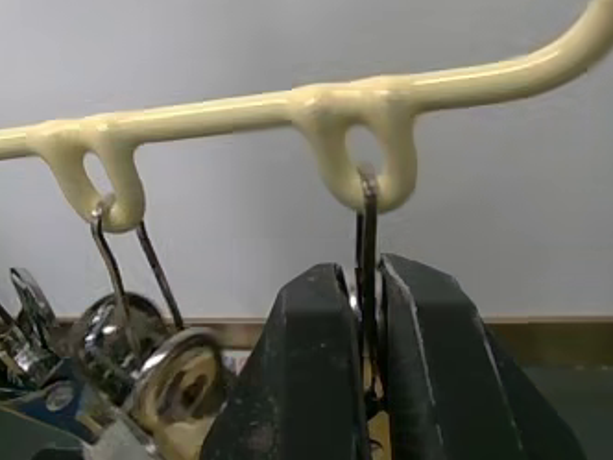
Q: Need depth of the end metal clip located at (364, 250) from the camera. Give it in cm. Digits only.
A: 10.6
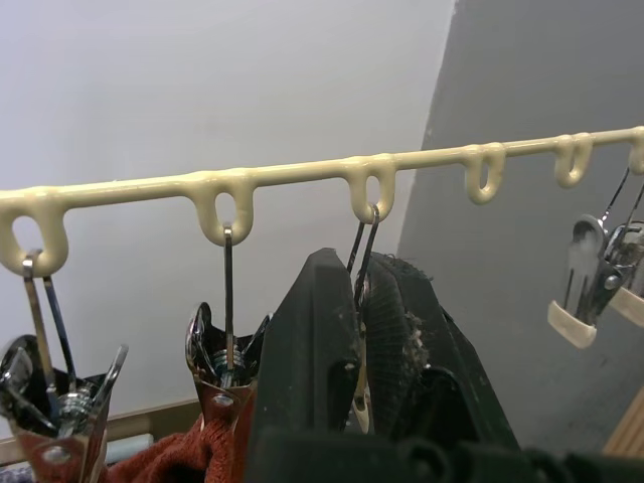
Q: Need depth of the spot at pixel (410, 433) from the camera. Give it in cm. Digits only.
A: 6.6
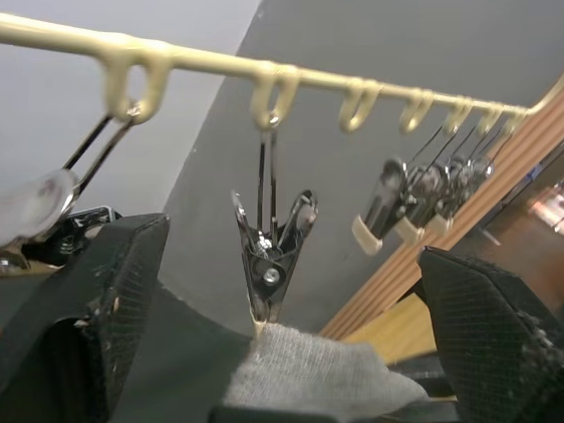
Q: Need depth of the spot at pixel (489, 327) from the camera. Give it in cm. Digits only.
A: 7.9
